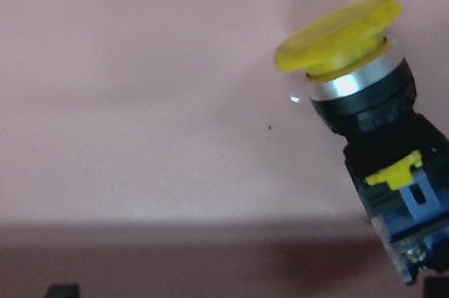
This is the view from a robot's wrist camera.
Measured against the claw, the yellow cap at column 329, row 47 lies right.
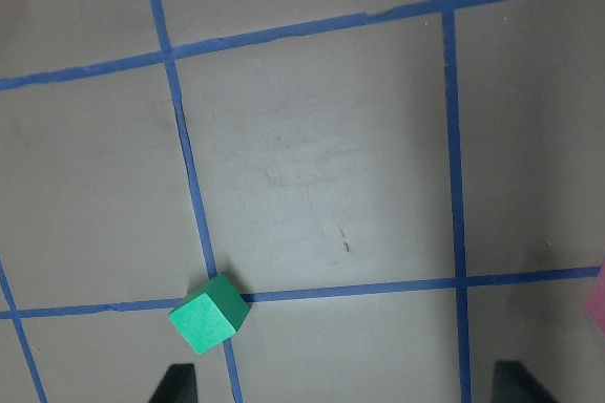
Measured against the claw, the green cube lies left.
